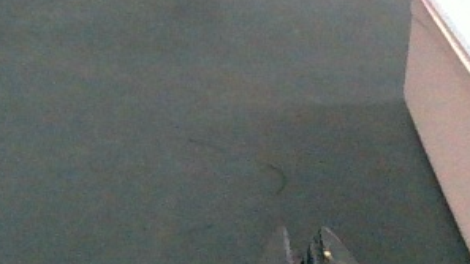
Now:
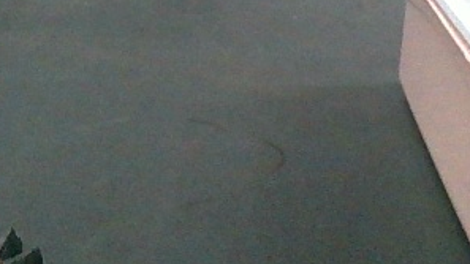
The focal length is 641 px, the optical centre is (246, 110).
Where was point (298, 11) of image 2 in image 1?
[299, 24]
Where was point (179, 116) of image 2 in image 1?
[177, 135]
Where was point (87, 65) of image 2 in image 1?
[83, 81]
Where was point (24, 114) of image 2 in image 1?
[17, 134]
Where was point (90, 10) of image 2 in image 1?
[87, 22]
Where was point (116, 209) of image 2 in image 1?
[111, 236]
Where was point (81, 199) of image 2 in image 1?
[75, 226]
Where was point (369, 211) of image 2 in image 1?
[374, 238]
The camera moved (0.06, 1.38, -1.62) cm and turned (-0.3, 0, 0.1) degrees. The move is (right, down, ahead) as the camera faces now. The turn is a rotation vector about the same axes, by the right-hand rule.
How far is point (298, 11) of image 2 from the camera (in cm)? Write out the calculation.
Match in image 1: (299, 24)
Lens distortion: small
Corrected for the turn = (299, 24) rotated by (0.3, 0, -0.1) degrees = (299, 20)
Shift in y = 20 - 11 = 9 px, too small to triangulate
Depth by eye ≈ 76.0 cm
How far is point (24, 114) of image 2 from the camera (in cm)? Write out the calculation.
Match in image 1: (17, 134)
Lens distortion: small
Corrected for the turn = (17, 134) rotated by (0.3, 0, -0.1) degrees = (17, 131)
Shift in y = 131 - 114 = 17 px
Pixels from centre = 131 - 110 = 21 px
Depth = (focal length * move down - pixels from centre * move ahead) / shift = (641 * 1.38 - 21 * (-1.62)) / 17 = (884.58 - (-34.02)) / 17 = 918.6 / 17 = 54.0 cm
